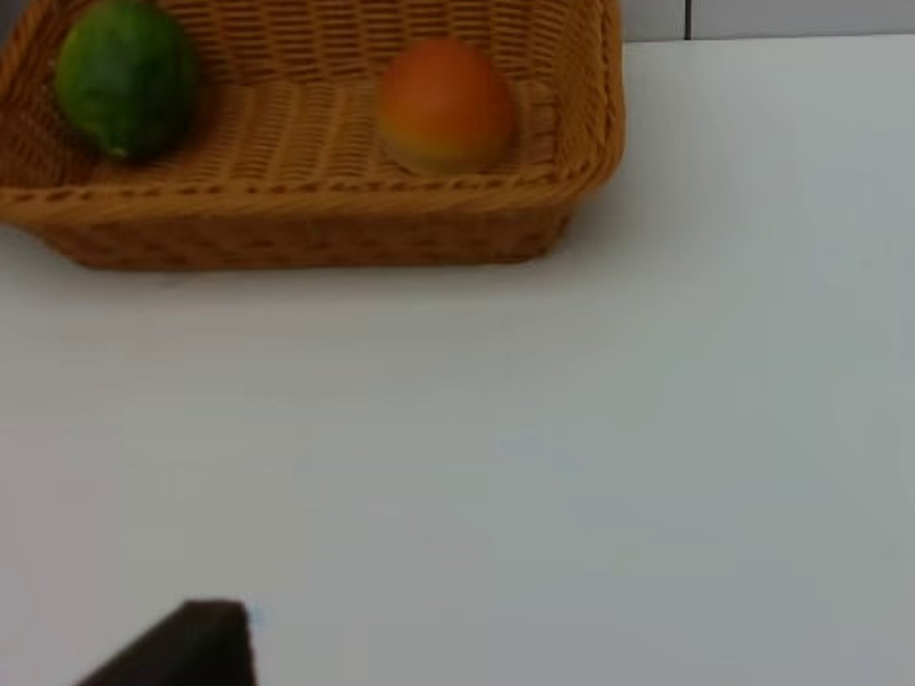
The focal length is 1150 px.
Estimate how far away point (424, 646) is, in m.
0.406
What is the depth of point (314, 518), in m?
0.446
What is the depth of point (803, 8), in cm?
65.9
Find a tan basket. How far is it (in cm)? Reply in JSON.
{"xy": [274, 64], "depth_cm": 62.5}
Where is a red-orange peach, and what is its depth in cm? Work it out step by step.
Pixel: (445, 117)
Opposite edges: (378, 107), (513, 107)
Apparent size = 513 - 378 = 135 px
Real size ≈ 6.5 cm
Depth = focal length × real size / apparent size = 1150 × 6.5 / 135 = 55.4 cm
